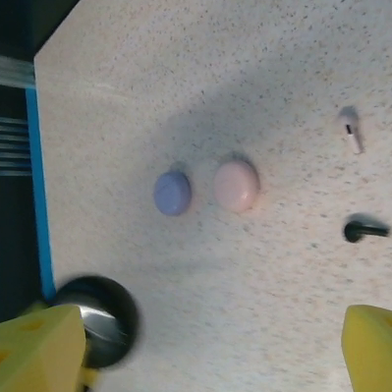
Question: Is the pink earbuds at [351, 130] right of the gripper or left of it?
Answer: right

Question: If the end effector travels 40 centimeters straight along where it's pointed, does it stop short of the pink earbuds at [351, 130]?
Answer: no

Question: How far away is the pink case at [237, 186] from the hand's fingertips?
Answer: 10 inches

